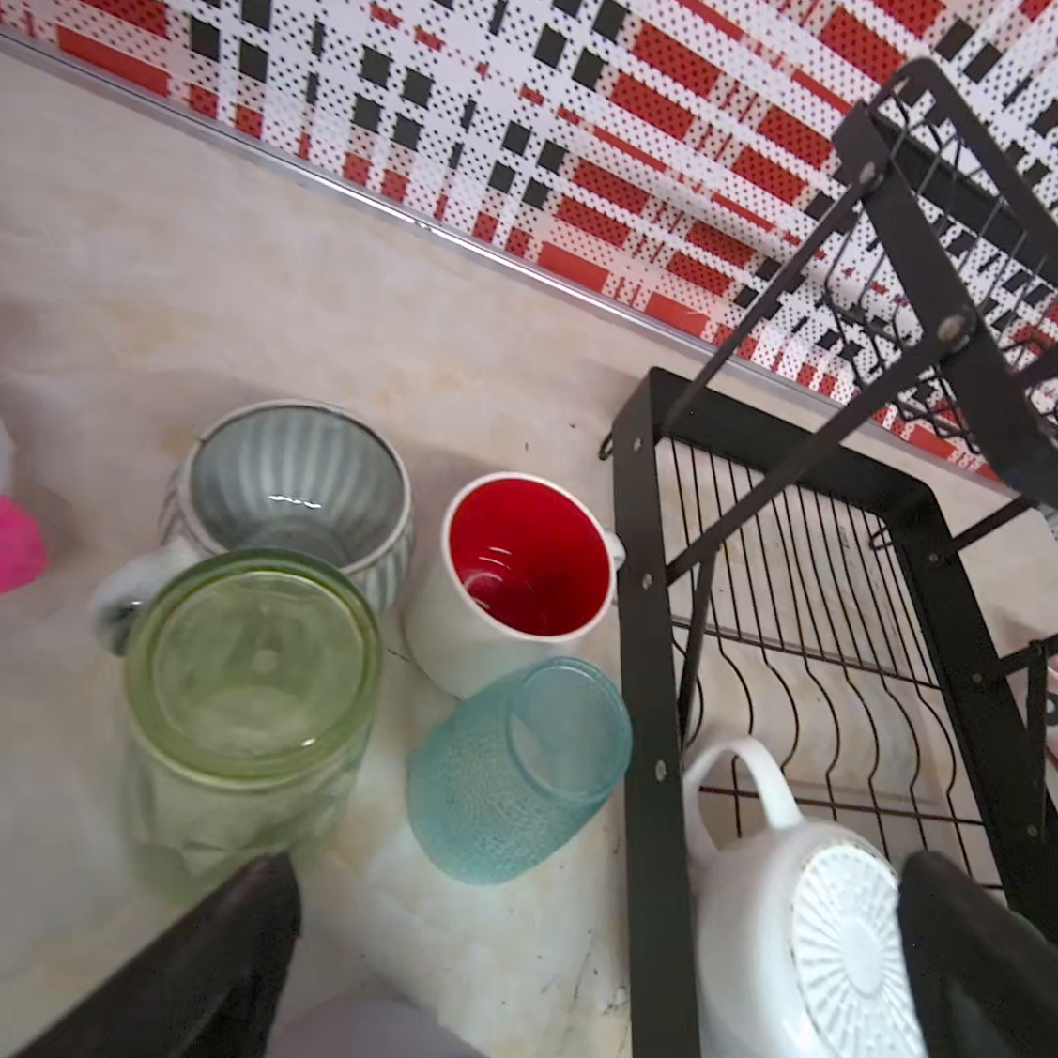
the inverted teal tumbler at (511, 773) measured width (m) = 0.06
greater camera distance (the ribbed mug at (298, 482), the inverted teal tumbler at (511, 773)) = ribbed mug
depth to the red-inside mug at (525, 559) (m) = 0.34
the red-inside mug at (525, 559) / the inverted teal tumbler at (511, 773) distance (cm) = 13
